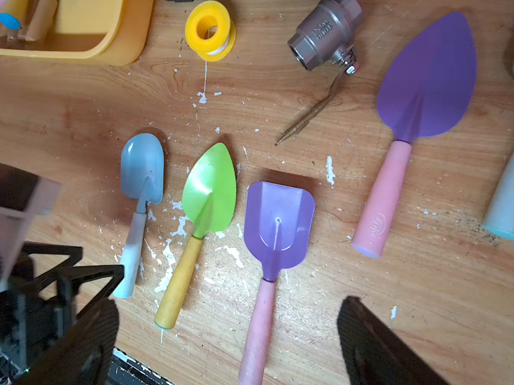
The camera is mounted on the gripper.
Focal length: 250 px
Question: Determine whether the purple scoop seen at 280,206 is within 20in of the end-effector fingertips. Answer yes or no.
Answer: Yes.

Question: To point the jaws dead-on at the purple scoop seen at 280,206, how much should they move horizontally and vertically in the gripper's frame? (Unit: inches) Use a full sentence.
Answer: It's 2.1in to the right and 2.8in down in the gripper's frame.

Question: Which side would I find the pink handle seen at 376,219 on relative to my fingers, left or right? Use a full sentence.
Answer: The side of the gripper that the pink handle seen at 376,219 is on is the right.

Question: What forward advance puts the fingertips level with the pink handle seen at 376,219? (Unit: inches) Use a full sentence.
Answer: Along the gripper's pointing direction, the pink handle seen at 376,219 lies ahead of the fingertips by 4.8in.

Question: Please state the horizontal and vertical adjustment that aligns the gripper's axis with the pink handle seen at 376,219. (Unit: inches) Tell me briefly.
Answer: Go 5.1in to the right and 2.0in down.

